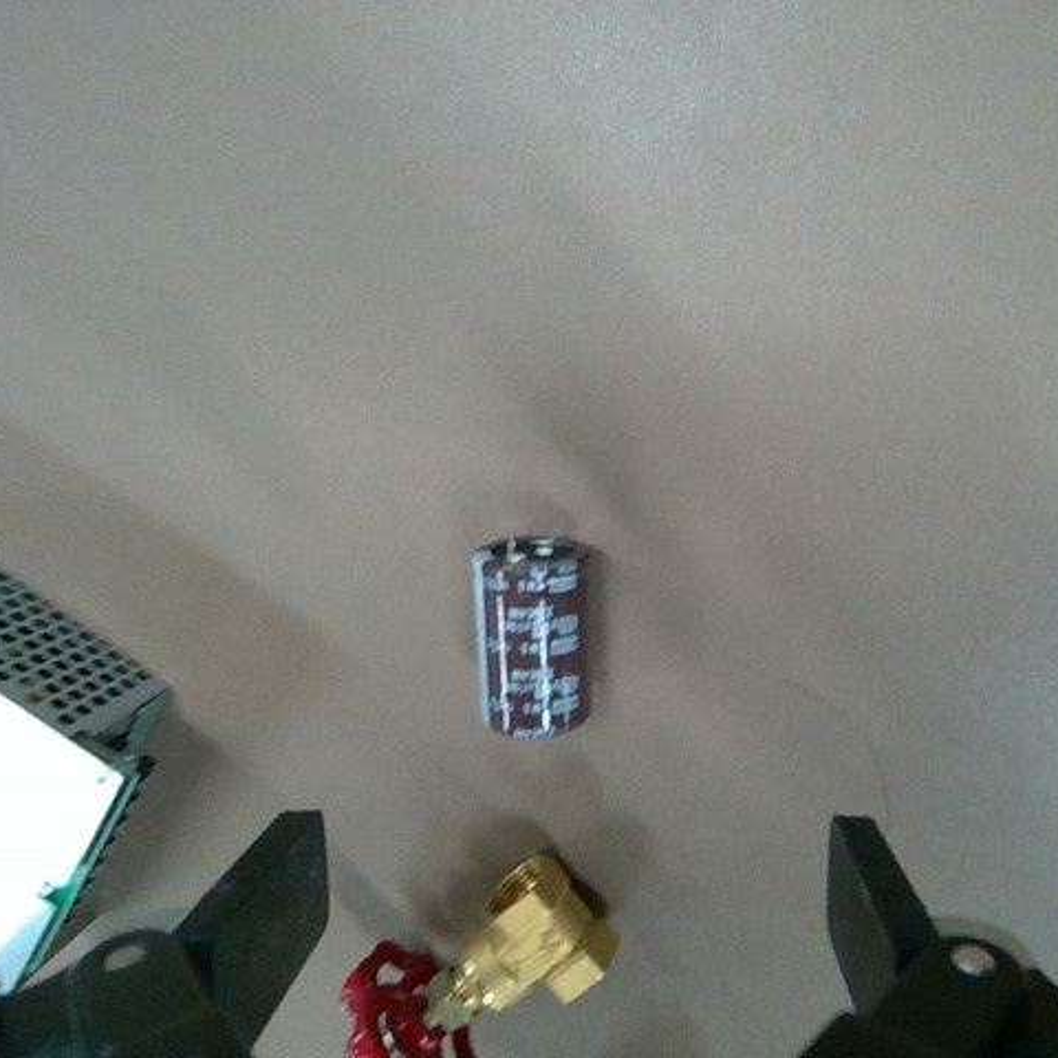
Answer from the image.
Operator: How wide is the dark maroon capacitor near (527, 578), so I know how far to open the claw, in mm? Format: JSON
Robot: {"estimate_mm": 27}
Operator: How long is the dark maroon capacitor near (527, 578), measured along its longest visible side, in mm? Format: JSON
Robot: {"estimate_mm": 52}
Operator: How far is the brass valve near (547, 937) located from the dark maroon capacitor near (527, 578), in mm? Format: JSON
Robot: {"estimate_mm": 108}
